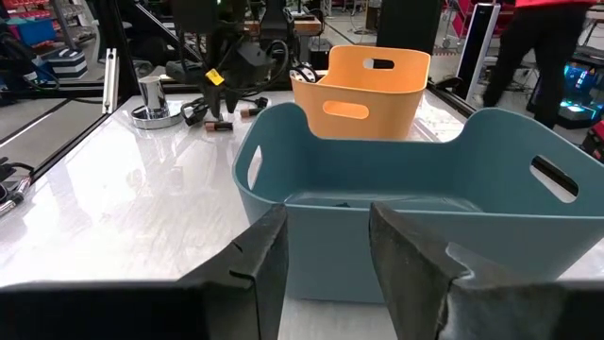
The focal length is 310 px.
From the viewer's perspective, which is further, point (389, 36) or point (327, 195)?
point (389, 36)

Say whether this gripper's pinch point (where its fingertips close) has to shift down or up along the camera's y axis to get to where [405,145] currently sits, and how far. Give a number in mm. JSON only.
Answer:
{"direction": "up", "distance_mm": 46}

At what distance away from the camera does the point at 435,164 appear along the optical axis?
0.353 metres

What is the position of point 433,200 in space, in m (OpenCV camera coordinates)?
(0.157, 0.037, 0.365)

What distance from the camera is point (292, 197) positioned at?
0.367 meters

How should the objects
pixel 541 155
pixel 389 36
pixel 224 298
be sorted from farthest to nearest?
pixel 389 36 → pixel 541 155 → pixel 224 298

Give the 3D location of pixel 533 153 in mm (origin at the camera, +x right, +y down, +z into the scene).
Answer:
(215, -15, 282)

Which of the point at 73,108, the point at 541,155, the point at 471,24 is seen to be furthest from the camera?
the point at 471,24

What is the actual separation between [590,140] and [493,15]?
3.170ft

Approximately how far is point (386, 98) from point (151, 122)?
40.9 centimetres

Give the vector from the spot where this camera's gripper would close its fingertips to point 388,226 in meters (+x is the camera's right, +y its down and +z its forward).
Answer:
(0.013, -0.003, -0.024)

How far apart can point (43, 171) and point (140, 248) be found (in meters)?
0.247

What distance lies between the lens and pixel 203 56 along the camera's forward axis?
16.91 inches

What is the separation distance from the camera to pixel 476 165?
0.340 m

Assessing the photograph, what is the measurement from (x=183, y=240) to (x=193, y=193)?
0.270ft

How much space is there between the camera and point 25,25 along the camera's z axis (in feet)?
10.161

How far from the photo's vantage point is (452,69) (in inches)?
127.65

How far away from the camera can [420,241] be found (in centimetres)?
7.4

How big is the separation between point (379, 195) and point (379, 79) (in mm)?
279

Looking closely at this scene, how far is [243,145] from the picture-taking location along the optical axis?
9.86 inches

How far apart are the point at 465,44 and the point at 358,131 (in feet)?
7.401

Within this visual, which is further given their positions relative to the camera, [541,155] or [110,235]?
[110,235]

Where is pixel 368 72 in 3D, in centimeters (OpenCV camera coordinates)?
(12.1, -17.9, 56.1)

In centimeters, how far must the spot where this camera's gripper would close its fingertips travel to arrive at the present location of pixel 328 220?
7.6

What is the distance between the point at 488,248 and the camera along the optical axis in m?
0.193

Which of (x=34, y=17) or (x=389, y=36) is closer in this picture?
(x=389, y=36)

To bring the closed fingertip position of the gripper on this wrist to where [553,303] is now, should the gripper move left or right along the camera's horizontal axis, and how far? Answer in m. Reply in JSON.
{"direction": "right", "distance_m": 0.019}
